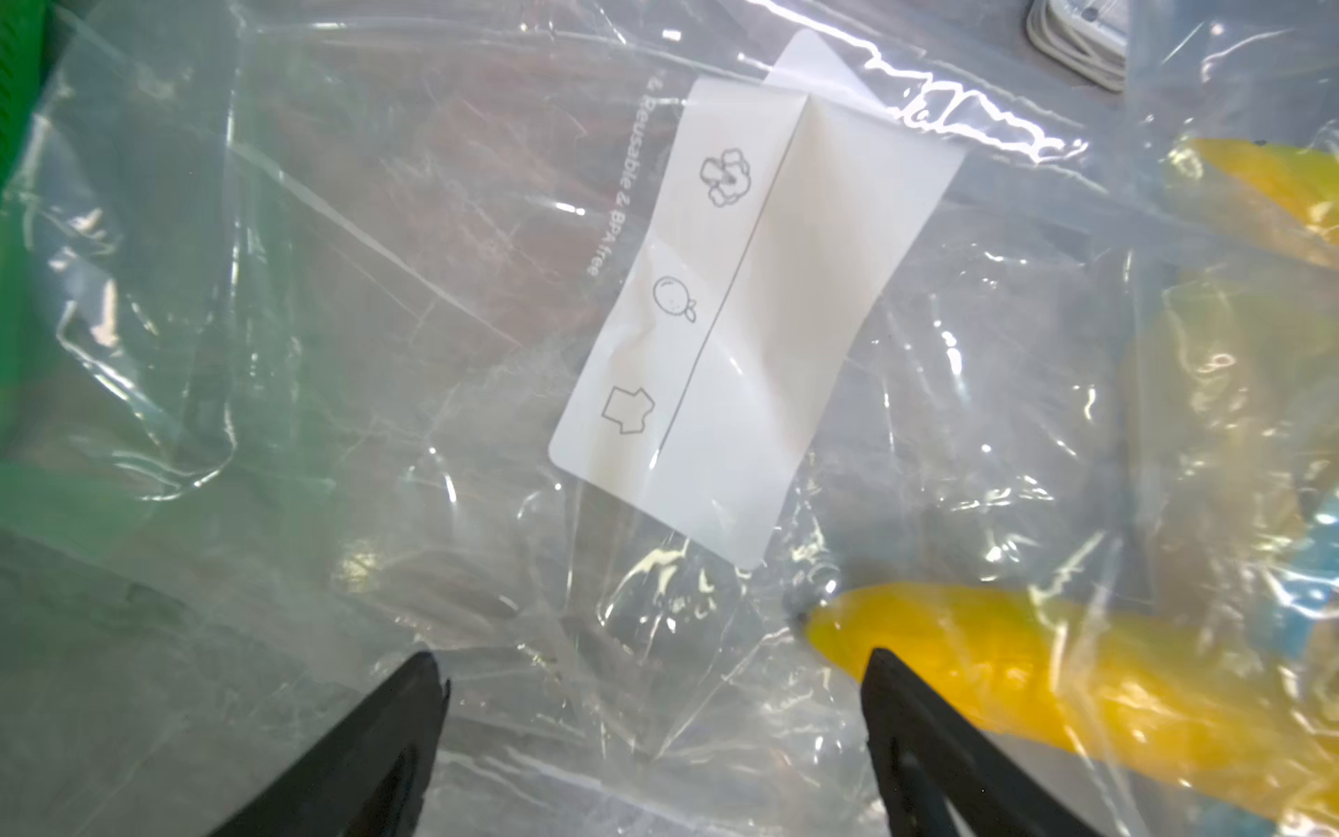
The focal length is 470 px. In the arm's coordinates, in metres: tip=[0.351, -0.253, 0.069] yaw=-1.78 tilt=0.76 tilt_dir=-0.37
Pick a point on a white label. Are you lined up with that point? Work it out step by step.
White label: pixel (747, 305)
Spot straight below the gripper: (632, 635)
Offset right in the picture: about 0.041 m
Offset up in the picture: about 0.105 m
Picture right, in the arm's axes = (cos(yaw), sin(yaw)) = (cos(-1.78), sin(-1.78)) = (-0.208, -0.978)
Picture up, in the arm's axes = (-sin(yaw), cos(yaw)) = (0.978, -0.208)
Move = offset right * picture right + offset up * picture up = 0.041 * (-0.208, -0.978) + 0.105 * (0.978, -0.208) = (0.094, -0.062) m
New position = tip + move = (0.351, -0.253) + (0.094, -0.062) = (0.445, -0.315) m
Distance to move = sqrt(0.094^2 + (-0.062)^2) = 0.113 m
Lined up (within 0.02 m)? 0.113 >= 0.02, so no
